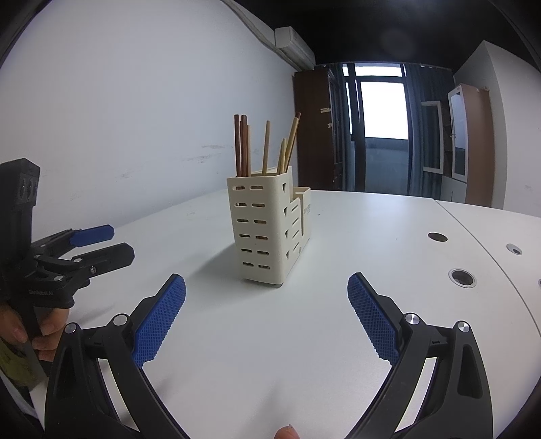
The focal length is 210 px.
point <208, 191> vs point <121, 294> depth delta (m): 0.92
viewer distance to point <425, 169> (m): 2.30
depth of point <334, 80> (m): 2.08
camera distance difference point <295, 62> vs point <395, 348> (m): 1.94
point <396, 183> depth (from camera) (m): 2.82
